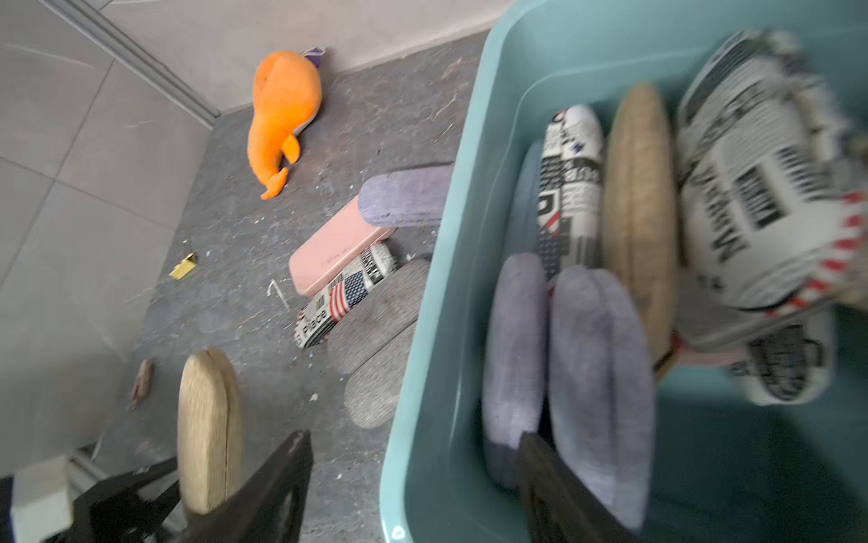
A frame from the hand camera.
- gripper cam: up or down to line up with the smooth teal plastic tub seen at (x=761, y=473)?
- down
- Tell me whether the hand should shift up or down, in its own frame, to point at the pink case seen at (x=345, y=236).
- down
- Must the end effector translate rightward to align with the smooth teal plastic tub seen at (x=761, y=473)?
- yep
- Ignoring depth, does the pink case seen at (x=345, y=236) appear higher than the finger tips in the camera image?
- yep
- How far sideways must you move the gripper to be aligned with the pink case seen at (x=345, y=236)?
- left by 10 cm
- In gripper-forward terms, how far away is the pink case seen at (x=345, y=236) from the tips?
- 32 cm
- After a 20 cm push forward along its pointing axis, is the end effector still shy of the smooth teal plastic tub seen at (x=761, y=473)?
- nope
